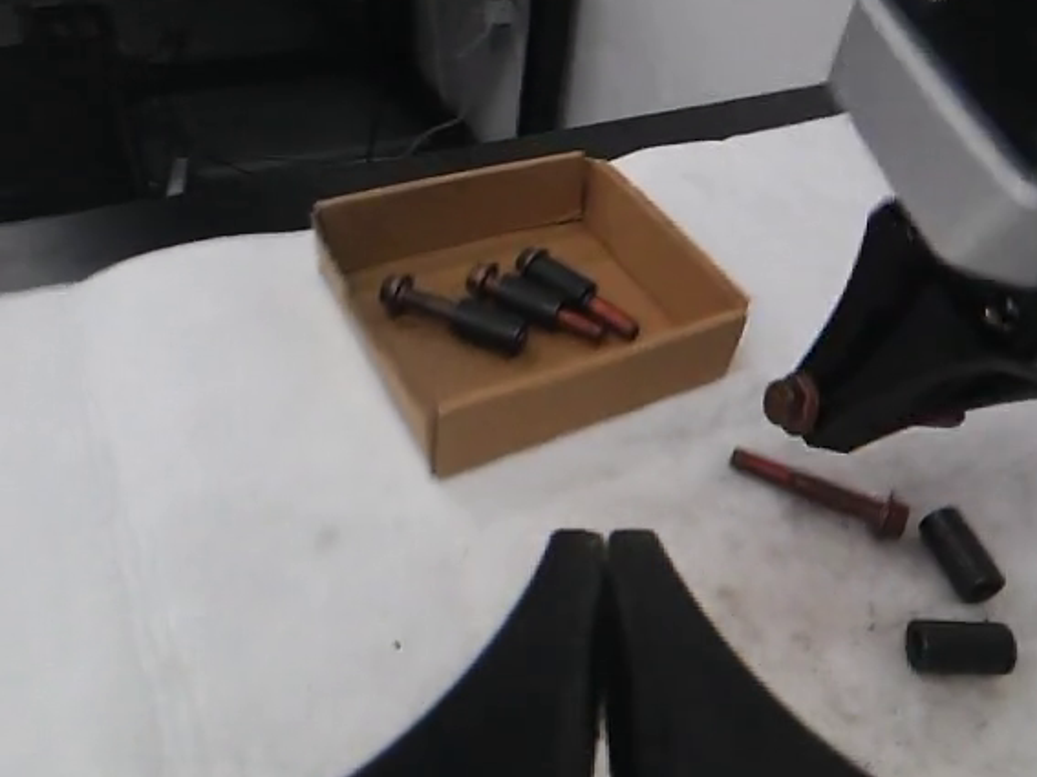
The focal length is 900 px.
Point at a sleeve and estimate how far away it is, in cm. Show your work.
Position in the image: (961, 553)
Edges: (941, 568), (981, 541)
Apparent span = √((981 − 941)² + (568 − 541)²) = 48 px
Actual span ≈ 1.8 cm
Distance from the camera = focal length × actual span ÷ apparent span = 900 × 1.8 ÷ 48 = 33.8 cm
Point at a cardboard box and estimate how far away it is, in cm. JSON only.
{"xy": [587, 384], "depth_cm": 37.5}
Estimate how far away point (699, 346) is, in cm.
40.0
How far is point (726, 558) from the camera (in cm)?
35.1
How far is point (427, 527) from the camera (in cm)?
34.8
